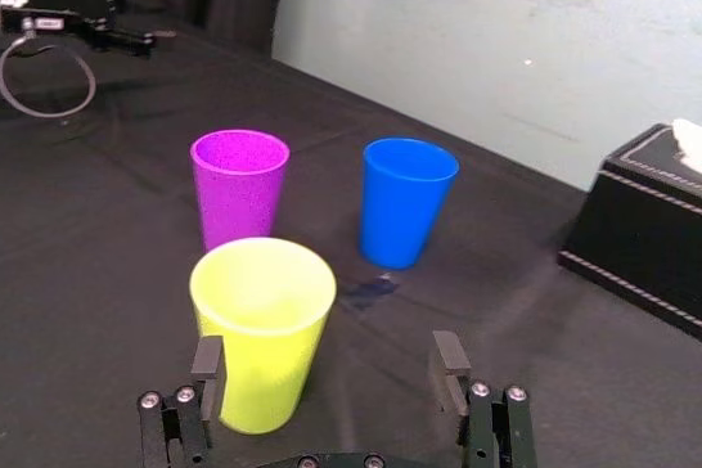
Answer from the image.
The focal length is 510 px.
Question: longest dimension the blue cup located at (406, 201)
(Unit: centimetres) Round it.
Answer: 10 cm

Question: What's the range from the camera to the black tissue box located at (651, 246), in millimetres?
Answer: 345 mm

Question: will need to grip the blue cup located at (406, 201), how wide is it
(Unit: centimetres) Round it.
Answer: 6 cm

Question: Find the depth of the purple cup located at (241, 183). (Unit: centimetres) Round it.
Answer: 31 cm

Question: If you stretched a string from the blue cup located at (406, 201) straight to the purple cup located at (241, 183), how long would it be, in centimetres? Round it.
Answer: 11 cm

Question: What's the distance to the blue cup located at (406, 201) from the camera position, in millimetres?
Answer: 336 mm

